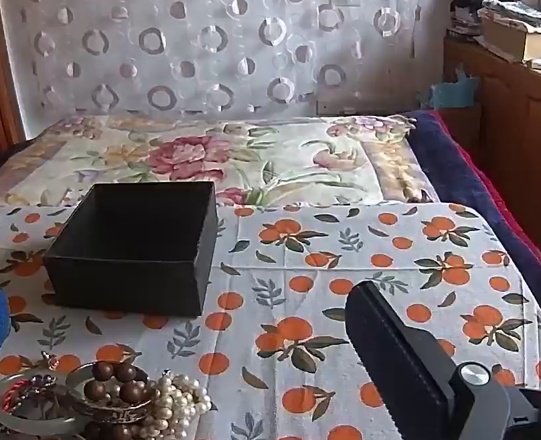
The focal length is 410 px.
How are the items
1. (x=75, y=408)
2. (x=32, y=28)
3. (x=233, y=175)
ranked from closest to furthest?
(x=75, y=408) < (x=233, y=175) < (x=32, y=28)

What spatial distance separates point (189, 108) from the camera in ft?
7.167

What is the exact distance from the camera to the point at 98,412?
8.26 inches

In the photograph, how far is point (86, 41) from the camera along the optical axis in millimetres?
1946

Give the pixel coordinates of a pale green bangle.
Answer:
[17, 422]

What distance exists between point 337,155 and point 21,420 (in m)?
1.134

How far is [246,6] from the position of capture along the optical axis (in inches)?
75.32

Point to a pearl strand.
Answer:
[181, 400]

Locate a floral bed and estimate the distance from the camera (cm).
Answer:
(214, 149), 128.6 cm

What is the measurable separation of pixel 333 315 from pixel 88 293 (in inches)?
7.84

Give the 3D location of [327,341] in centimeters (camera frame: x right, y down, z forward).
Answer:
(4.5, 9.2, 30.2)

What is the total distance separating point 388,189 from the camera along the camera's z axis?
3.475ft

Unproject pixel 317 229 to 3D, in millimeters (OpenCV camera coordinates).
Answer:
(49, 10, 427)

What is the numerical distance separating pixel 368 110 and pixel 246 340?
2.076 meters

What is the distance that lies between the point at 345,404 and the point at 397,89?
214.9cm

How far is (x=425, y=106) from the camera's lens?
181.6 cm

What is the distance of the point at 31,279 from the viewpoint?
1.157ft

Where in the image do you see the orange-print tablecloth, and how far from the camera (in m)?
(315,390), 0.266 m

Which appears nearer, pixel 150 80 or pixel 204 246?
pixel 204 246

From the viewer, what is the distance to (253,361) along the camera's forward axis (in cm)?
28.8

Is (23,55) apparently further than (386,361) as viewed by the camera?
Yes
